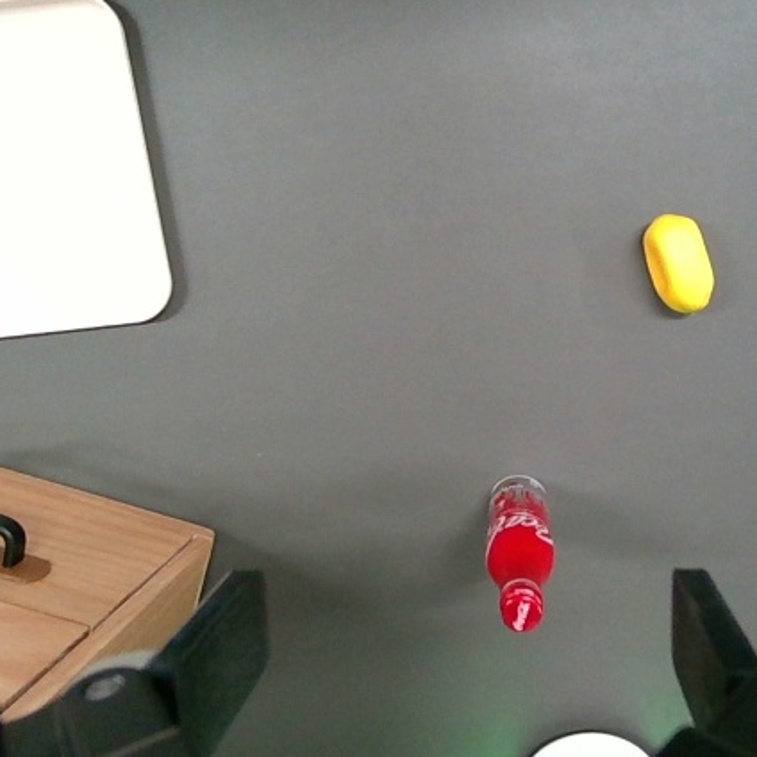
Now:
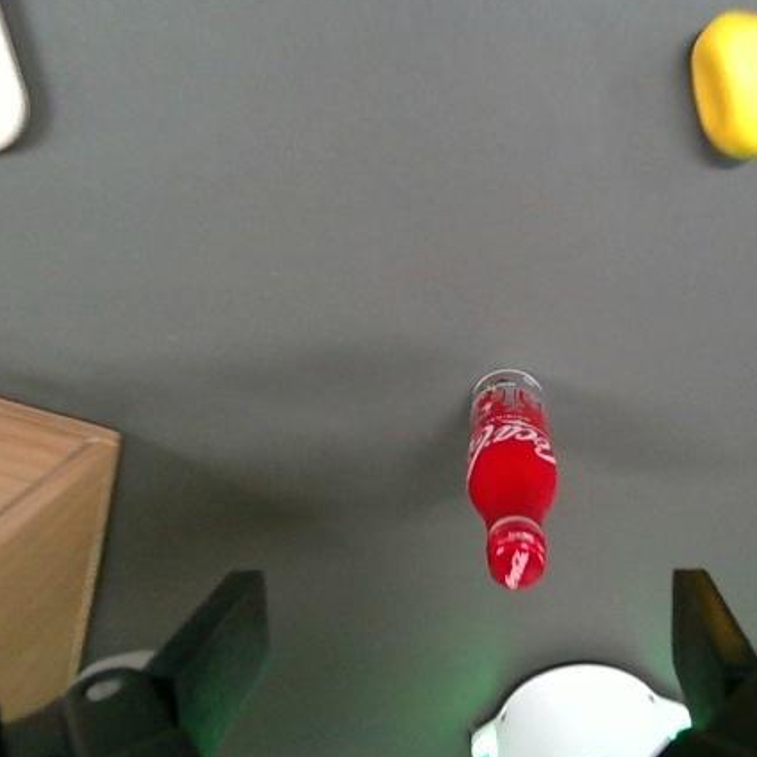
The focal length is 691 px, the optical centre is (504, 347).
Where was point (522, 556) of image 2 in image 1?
[525, 605]
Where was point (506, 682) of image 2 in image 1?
[523, 751]
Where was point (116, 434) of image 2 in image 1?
[212, 532]
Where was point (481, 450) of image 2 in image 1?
[496, 534]
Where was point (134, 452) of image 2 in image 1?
[225, 546]
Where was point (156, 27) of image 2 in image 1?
[264, 235]
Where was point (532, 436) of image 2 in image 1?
[534, 523]
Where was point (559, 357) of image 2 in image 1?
[557, 465]
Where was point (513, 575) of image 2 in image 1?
[519, 620]
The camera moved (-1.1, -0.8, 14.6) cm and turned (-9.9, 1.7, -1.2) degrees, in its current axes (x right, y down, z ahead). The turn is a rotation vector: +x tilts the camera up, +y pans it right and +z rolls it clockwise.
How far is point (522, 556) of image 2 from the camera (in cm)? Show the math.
Match in image 1: (525, 605)
Lens distortion: small
Without the rotation = (525, 605) rotated by (9.9, -1.7, 1.2) degrees = (500, 476)
Disparity in y = 476 − 556 = -80 px
Pixels from centre = 476 − 347 = 129 px
Depth = (focal length × move down − pixels from centre × move ahead) / disparity = (691 × (-0.8) − 129 × 14.6) / (-80) = (-552.8 − 1883.4) / (-80) = -2436.2 / (-80) = 30.5 cm
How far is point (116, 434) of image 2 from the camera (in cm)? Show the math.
Match in image 1: (212, 532)
Lens distortion: small
Without the rotation = (212, 532) rotated by (9.9, -1.7, 1.2) degrees = (194, 404)
Disparity in x = 194 − 116 = 78 px
Pixels from centre = 194 − 504 = -310 px
Depth = (focal length × move right − pixels from centre × move ahead) / disparity = (691 × (-1.1) − (-310) × 14.6) / 78 = (-760.1 − (-4526)) / 78 = 3765.9 / 78 = 48.3 cm
